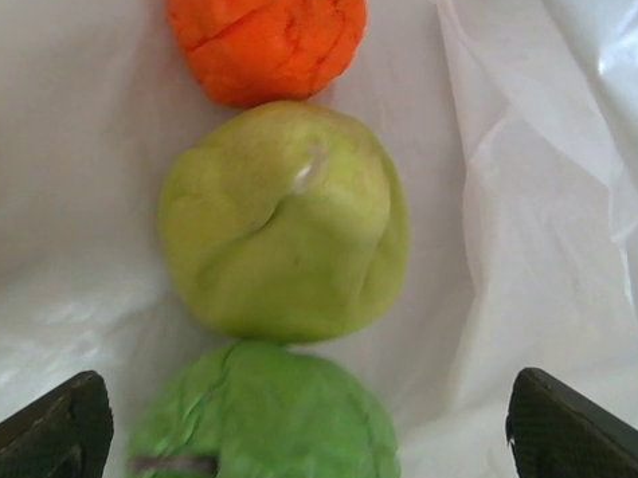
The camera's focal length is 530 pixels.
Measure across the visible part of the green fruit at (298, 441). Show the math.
True span ≈ 6.9 cm
Edge pixels: (130, 441), (395, 441)
Span in the image = 395 − 130 = 265 px
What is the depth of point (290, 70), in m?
0.152
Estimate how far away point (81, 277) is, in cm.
15.2
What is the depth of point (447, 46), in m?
0.235
